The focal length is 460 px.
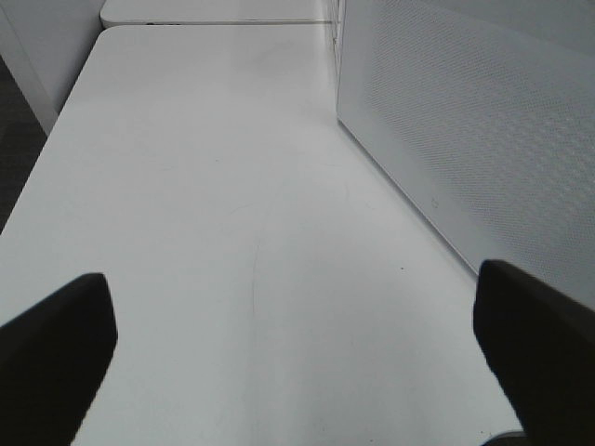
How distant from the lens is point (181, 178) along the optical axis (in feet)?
1.664

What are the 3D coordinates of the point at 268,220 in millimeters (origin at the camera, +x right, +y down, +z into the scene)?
(-28, 18, 465)

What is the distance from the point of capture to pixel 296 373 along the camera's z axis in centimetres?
36.2

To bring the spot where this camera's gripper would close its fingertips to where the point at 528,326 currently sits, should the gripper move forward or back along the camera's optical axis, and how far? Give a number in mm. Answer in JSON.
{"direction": "back", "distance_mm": 21}

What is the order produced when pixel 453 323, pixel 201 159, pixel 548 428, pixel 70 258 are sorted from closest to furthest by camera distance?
pixel 548 428 → pixel 453 323 → pixel 70 258 → pixel 201 159

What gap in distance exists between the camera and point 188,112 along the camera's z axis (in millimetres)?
585

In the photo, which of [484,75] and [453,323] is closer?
[484,75]

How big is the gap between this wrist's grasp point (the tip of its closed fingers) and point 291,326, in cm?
27.7

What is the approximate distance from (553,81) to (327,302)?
0.239 meters

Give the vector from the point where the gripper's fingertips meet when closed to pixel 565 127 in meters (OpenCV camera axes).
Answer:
(0.161, -0.076, 0.156)

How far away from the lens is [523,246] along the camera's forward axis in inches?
13.56

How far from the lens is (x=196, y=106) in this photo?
0.595 m

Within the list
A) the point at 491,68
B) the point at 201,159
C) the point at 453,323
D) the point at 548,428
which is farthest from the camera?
the point at 201,159

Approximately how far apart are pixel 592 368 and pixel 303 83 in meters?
0.577

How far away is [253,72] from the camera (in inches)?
25.25

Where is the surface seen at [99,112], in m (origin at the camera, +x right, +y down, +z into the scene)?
(-0.250, -0.115, 0.589)

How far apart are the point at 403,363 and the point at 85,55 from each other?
0.640m

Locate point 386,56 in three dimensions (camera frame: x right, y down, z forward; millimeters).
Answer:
(83, -134, 423)

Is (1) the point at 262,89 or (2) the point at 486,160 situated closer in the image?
(2) the point at 486,160

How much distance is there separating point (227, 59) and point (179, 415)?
48.9 centimetres

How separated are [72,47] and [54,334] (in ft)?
2.258

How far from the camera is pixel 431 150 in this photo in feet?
1.341

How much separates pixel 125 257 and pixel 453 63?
334mm

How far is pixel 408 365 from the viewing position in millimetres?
364

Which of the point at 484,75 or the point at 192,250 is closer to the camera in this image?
the point at 484,75

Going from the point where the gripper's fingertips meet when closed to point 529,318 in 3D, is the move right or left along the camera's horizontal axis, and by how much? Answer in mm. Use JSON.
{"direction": "right", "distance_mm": 50}

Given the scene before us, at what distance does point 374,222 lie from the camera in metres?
0.461
